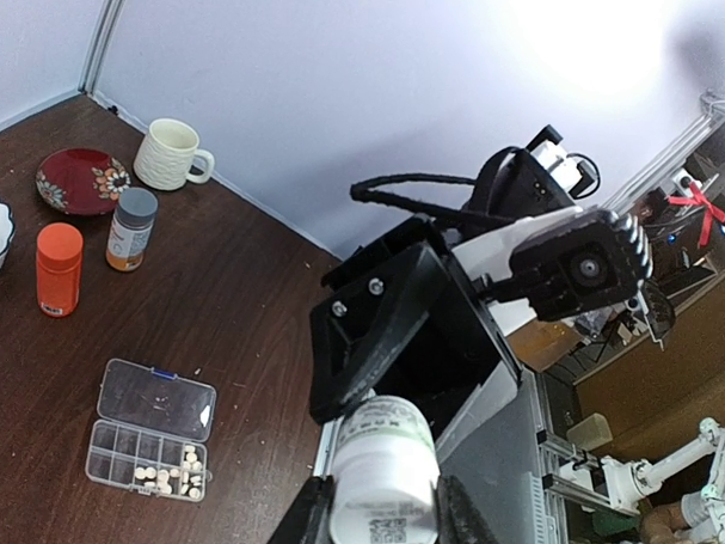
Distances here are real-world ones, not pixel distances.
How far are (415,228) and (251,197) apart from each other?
67.8cm

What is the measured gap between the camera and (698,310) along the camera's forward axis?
2.193 metres

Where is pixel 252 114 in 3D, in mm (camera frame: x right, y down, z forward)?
(-207, -295, 698)

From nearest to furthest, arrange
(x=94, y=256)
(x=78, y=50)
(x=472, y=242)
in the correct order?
(x=472, y=242) → (x=94, y=256) → (x=78, y=50)

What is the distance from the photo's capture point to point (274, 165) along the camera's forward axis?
752 millimetres

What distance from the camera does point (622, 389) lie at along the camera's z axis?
2.417 metres

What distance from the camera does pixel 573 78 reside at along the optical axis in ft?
1.859

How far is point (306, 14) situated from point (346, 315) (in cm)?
61.4

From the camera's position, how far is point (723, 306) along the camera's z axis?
6.517 feet

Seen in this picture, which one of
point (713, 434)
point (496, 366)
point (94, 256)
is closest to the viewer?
point (496, 366)

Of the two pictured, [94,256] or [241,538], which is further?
[94,256]

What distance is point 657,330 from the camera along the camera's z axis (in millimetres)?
568

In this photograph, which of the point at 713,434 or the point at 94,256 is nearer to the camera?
the point at 94,256

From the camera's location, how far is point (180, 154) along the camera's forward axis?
58.4cm

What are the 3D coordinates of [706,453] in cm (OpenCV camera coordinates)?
(79.3, 41.3, 62.3)

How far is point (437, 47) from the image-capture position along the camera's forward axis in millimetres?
584

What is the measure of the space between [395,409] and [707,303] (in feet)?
10.489

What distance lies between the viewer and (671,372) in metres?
2.094

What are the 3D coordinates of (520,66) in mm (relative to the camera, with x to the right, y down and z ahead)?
(258, -345, 576)

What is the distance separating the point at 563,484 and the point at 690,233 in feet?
1.836

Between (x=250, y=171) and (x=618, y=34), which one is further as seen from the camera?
(x=250, y=171)

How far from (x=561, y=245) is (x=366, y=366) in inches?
3.35

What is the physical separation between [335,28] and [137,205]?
425 mm
